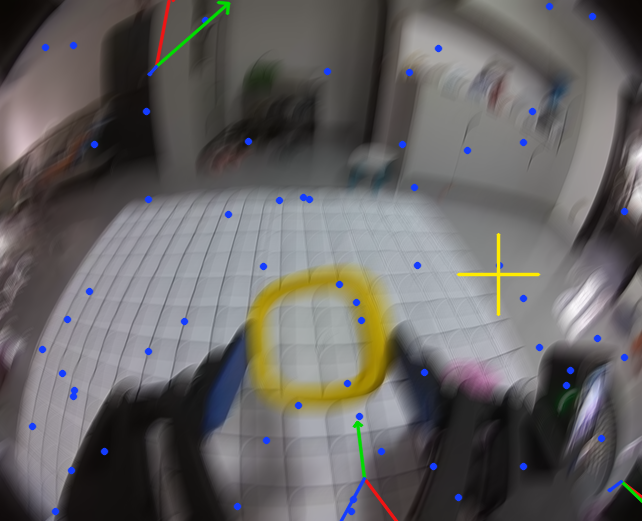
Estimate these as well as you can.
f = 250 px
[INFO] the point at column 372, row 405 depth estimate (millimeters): 201
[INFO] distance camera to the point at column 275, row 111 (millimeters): 2191
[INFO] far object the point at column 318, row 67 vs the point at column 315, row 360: point at column 318, row 67
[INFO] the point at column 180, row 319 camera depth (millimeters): 250
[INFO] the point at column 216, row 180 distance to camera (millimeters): 1555
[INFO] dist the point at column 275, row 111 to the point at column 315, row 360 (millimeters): 2674
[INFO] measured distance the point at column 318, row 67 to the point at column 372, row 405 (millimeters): 2954
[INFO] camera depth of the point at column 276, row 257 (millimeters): 338
